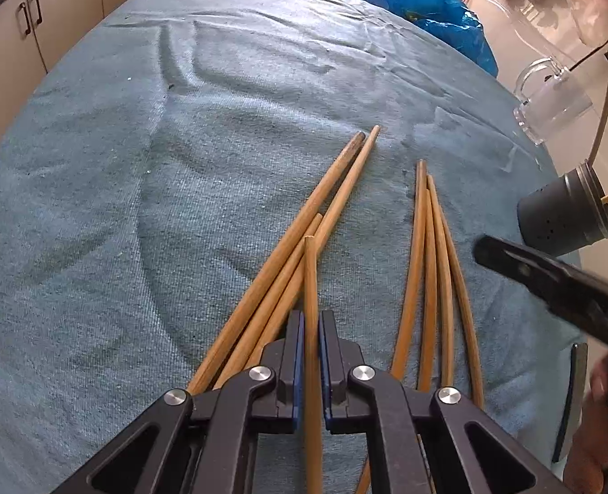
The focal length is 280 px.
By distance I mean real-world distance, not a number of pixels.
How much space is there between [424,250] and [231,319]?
12.2 centimetres

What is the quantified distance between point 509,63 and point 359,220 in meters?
0.875

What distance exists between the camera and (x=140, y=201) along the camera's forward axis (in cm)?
12.1

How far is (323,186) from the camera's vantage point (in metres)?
0.150

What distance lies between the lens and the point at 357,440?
116mm

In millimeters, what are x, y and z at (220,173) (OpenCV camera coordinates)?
(-45, -39, 138)

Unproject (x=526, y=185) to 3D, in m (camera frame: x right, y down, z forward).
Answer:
(0.277, -0.077, 0.254)

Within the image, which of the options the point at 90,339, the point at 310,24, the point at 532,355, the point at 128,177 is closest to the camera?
the point at 90,339

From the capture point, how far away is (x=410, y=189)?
17.7 centimetres

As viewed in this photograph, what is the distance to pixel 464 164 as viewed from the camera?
0.212m

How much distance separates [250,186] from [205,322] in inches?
2.86

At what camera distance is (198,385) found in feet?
0.330

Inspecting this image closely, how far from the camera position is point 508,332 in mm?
171

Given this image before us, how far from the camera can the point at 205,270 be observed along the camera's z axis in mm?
121

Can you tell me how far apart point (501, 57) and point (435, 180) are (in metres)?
0.827

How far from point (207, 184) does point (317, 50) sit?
0.556 feet

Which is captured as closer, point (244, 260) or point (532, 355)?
point (244, 260)

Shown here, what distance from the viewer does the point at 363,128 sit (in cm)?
18.2

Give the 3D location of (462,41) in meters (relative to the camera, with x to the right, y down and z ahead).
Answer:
(0.305, -0.403, 0.356)

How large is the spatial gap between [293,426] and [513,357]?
206 mm

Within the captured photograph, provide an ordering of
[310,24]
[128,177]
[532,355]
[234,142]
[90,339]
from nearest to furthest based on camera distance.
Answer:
1. [90,339]
2. [128,177]
3. [234,142]
4. [532,355]
5. [310,24]

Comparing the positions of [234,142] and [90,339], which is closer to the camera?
[90,339]

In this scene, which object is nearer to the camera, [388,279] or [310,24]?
[388,279]
